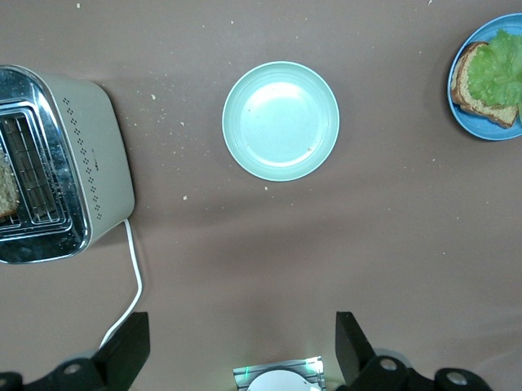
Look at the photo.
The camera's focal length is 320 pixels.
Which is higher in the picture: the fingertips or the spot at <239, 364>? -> the fingertips
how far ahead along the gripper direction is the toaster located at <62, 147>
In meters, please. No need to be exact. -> 0.23
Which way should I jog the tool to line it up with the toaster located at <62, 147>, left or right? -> left
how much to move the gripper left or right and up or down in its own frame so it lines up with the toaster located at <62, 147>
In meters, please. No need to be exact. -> left: 0.24 / up: 0.11
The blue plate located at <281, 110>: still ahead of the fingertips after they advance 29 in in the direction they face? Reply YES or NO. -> NO
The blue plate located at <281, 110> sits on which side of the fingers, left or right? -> right
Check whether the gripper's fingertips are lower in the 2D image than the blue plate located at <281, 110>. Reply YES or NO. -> YES
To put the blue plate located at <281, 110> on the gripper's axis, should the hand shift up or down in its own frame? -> up
